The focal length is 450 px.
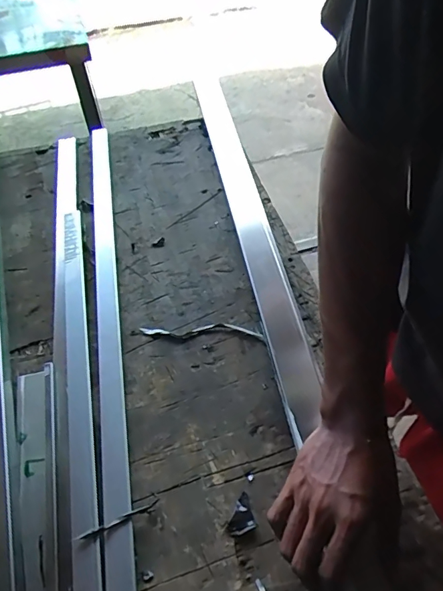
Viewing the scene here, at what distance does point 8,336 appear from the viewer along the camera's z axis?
1.922ft

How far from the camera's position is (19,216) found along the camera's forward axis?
73.1 cm

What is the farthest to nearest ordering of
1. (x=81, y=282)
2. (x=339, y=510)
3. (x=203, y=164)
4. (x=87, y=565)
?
(x=203, y=164)
(x=81, y=282)
(x=87, y=565)
(x=339, y=510)

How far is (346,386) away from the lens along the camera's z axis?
39.7cm

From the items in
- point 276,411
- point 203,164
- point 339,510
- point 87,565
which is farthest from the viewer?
point 203,164

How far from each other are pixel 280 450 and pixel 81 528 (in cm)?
20.9

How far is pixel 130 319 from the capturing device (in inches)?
22.95

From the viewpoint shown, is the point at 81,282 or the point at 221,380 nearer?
the point at 221,380

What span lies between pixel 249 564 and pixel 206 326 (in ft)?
0.875

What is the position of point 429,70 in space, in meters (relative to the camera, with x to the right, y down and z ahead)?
(0.127, -0.137, 0.270)

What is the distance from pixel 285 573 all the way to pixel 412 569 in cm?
11.5

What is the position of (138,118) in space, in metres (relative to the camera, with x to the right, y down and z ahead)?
(-0.488, -1.049, 2.647)

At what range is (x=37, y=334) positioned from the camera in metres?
0.583

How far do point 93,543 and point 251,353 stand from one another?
0.848ft

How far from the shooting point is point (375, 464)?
0.373 metres

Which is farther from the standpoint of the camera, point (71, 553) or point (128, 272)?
point (128, 272)

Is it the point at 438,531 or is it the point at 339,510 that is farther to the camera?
the point at 438,531

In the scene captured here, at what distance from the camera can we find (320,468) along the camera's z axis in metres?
0.390

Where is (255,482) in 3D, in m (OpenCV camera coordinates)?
(0.035, 0.191, 0.455)

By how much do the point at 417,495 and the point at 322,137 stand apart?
7.394 ft

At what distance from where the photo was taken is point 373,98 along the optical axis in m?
0.309

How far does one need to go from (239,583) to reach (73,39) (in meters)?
1.097

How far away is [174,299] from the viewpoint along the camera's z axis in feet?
1.969
